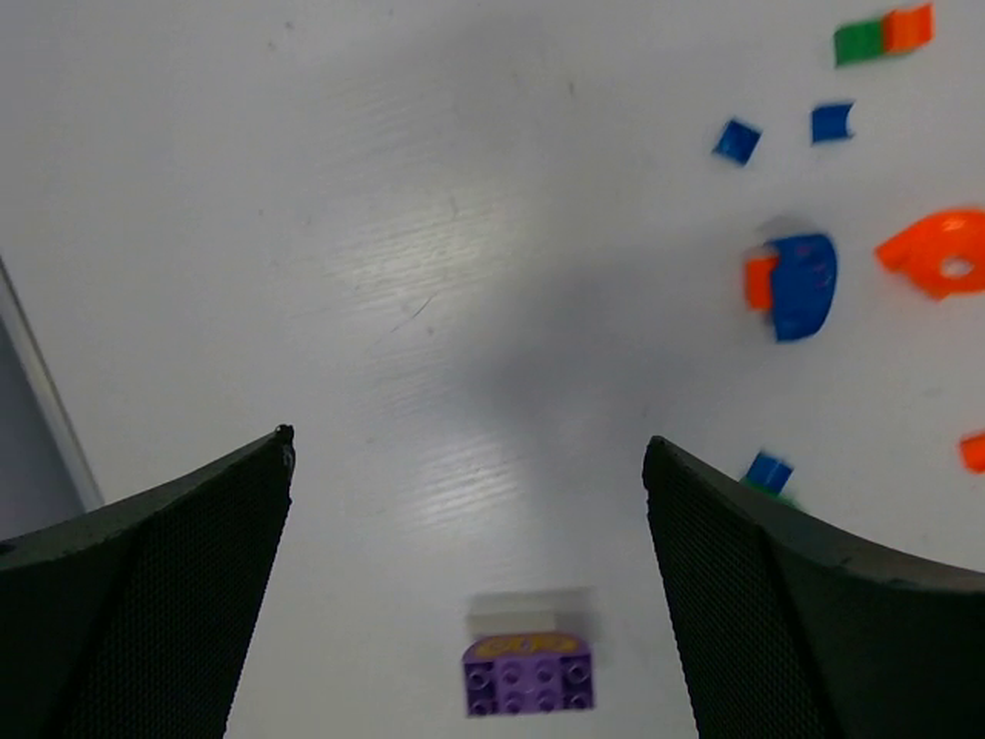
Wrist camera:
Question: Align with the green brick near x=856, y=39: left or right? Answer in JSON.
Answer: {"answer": "right"}

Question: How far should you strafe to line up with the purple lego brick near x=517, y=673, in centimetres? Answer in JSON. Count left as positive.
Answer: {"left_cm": -1.9}

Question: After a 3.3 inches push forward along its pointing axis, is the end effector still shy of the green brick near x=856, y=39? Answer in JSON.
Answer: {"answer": true}

